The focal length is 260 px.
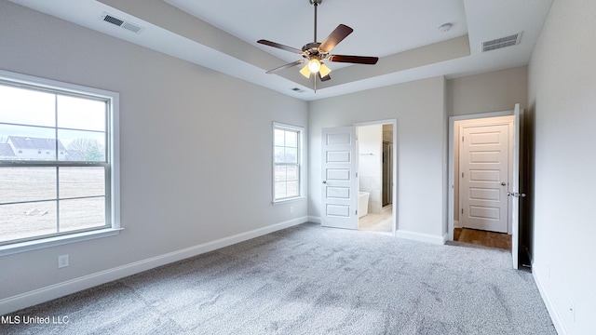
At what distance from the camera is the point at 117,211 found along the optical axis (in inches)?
116

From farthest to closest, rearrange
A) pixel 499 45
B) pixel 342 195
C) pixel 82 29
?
pixel 342 195
pixel 499 45
pixel 82 29

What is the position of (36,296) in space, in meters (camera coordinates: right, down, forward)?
(-2.45, 1.21, 2.42)

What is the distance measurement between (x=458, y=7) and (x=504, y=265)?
10.4 feet

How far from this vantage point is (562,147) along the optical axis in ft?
6.68

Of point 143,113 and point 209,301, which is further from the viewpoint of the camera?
point 143,113

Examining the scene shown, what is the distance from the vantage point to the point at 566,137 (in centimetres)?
193

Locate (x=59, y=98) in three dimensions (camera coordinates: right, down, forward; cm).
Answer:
(-243, -71, 263)

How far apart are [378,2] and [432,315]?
3118 mm

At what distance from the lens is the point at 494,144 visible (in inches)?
197

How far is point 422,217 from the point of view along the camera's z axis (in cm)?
438

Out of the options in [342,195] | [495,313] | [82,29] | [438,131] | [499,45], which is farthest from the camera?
[342,195]

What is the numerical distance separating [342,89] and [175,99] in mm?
2992

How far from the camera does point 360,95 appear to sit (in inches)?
200

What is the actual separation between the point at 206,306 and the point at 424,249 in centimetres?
316

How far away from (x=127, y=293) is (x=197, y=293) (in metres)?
0.72

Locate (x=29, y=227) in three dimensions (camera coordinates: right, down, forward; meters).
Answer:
(-2.55, 0.57, 2.46)

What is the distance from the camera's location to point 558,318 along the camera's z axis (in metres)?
2.04

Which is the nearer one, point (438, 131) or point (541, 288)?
point (541, 288)

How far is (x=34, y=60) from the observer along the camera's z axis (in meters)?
2.42

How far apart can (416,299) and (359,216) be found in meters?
3.81

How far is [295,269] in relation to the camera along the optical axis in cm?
321

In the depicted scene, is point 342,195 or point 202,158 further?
point 342,195
